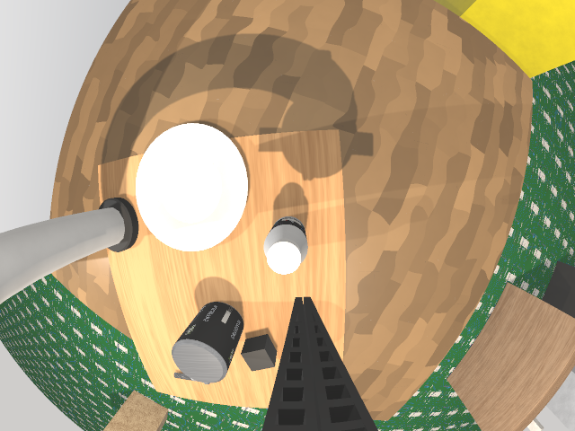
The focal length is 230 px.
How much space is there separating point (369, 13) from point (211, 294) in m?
0.525

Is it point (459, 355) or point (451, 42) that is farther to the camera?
point (459, 355)

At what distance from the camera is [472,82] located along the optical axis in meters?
0.273

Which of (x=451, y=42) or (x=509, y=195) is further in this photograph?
(x=509, y=195)

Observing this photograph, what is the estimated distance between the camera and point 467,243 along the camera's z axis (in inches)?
12.11

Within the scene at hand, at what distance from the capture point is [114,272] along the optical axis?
33.9cm

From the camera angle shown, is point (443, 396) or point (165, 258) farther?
point (443, 396)

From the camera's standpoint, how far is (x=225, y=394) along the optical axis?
361mm

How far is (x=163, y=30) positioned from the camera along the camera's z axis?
28.4cm

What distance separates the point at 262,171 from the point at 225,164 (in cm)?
5.0

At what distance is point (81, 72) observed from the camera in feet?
0.995

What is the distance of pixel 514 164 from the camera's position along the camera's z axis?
285 mm

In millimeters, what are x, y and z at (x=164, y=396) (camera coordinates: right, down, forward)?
(-890, 1314, 1176)

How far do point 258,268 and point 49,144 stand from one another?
53.4cm

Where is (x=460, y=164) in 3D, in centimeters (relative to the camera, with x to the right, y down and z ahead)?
(27.2, -8.0, 29.3)

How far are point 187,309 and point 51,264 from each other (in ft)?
0.743

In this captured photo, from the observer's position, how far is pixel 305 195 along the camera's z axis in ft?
1.012
